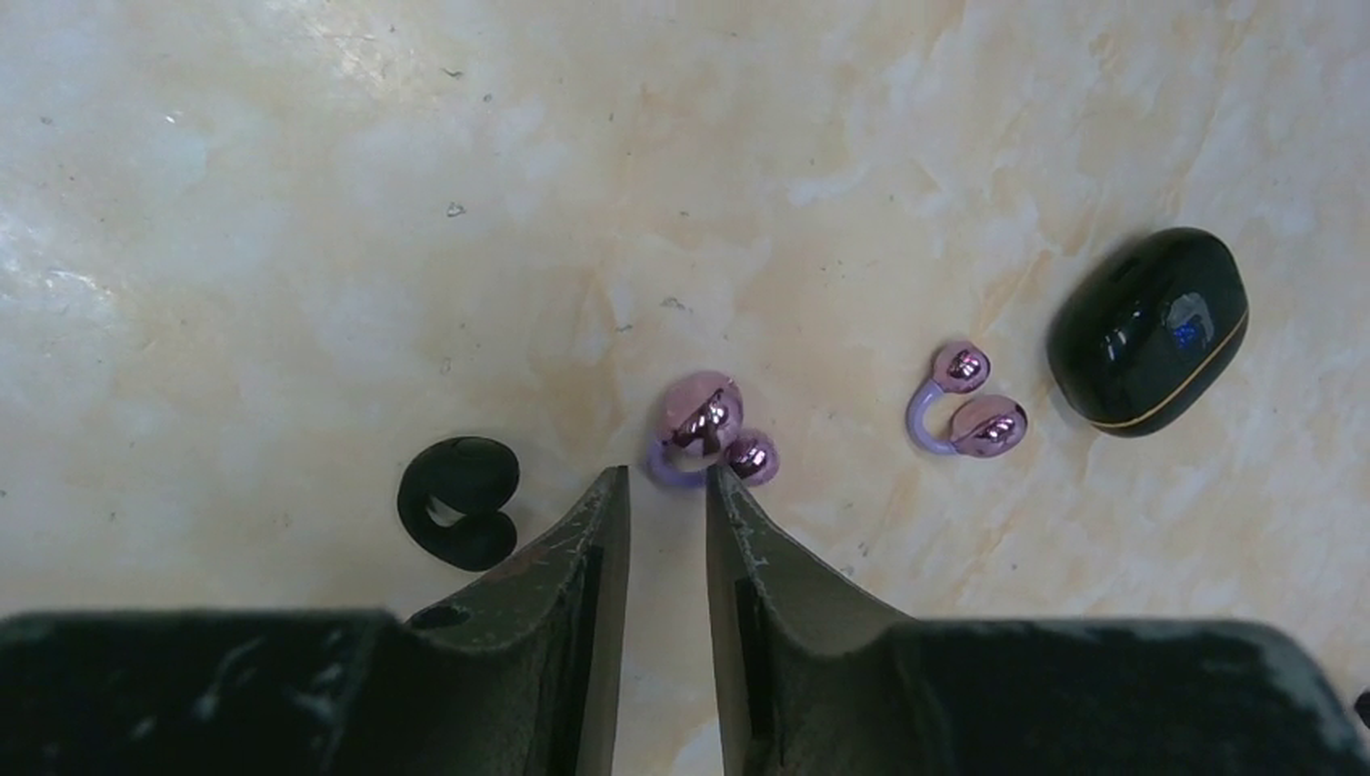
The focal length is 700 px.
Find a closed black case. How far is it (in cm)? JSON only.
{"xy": [1147, 332], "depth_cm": 17.1}
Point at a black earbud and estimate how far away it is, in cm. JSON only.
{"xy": [461, 501], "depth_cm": 13.1}
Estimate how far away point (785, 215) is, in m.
0.149
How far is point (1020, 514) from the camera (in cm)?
20.3
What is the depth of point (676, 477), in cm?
15.6
